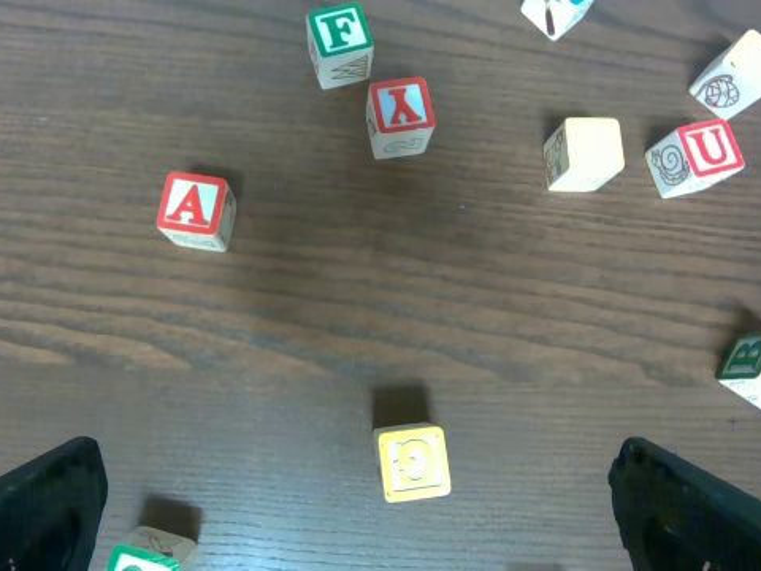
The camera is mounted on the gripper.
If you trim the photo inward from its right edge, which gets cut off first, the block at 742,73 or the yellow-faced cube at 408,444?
The block.
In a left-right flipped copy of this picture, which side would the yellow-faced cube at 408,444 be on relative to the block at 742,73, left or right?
Right.
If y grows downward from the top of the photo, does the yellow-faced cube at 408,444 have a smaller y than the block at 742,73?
No.
